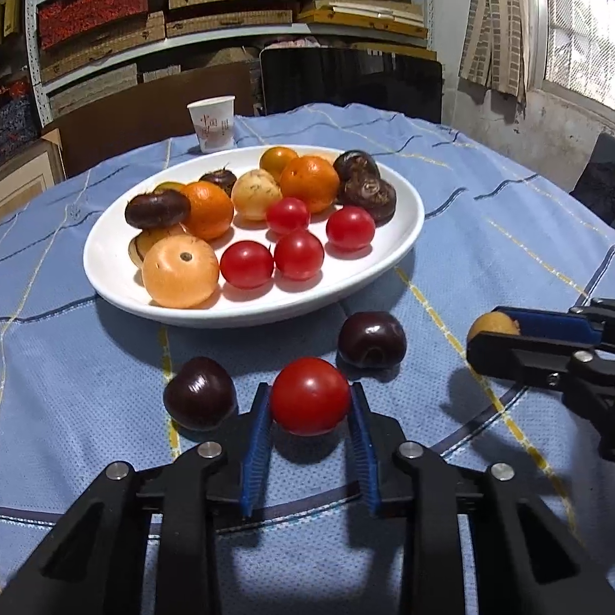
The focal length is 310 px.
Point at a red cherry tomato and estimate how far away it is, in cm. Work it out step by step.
Pixel: (310, 402)
Edge pixels: (270, 396), (350, 396)
Size in pixels = 350 − 270 = 80 px
True size ≈ 2.9 cm
Distance from the camera = focal length × true size ÷ size in pixels = 310 × 2.9 ÷ 80 = 11.2 cm
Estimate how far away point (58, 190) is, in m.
0.39
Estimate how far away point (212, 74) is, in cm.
90.8
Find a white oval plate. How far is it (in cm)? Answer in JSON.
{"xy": [113, 272], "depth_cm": 17.5}
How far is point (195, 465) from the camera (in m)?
0.07
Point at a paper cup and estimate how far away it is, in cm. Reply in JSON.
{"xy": [211, 123], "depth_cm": 36.6}
